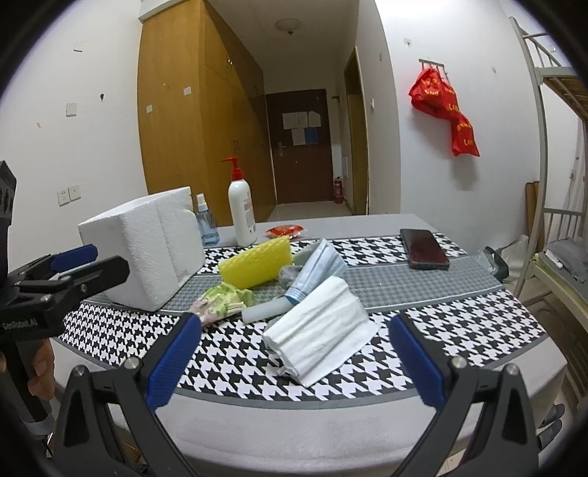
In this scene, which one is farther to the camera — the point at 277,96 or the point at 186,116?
the point at 277,96

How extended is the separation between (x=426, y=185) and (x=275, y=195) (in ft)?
9.96

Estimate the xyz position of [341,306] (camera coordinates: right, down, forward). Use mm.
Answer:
(51, 62, 236)

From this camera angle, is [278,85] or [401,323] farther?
[278,85]

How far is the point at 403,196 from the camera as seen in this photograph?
128.0cm

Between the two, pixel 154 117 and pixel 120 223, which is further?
pixel 154 117

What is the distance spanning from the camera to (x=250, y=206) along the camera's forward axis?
0.49m

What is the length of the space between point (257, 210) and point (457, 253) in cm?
254.4

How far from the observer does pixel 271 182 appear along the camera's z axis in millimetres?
3642

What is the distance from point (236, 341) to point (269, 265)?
0.401 ft

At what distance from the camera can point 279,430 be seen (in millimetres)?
140

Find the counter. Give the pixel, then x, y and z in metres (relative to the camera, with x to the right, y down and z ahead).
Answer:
[368, 422], at (0.060, 0.142, 0.137)

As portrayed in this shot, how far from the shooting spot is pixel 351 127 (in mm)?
2451

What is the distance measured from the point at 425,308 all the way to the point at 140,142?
197.3 cm

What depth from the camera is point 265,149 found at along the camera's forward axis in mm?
3313

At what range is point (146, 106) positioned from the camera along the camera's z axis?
1.19 meters

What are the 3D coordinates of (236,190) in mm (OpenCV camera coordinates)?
(-122, -123, 449)

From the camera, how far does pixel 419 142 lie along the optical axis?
1.12 metres
